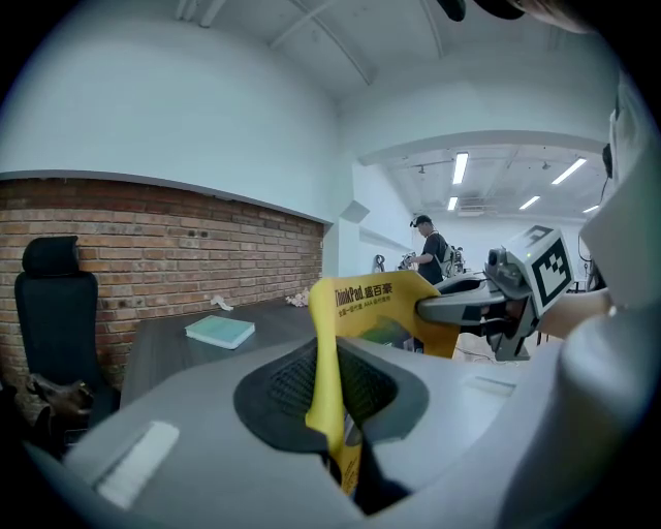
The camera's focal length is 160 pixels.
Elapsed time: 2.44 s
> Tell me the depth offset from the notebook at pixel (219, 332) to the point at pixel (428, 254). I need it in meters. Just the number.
1.20
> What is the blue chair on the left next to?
The chair is black; it's by a brick wall.
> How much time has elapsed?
2.44 s
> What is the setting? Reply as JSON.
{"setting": "indoor room, office or workshop"}
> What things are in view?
A black chair, a brick wall, a table with a pale green book-like object, a yellow item with printed text, a gripper with a black-and-white marker, and someone in a cap.
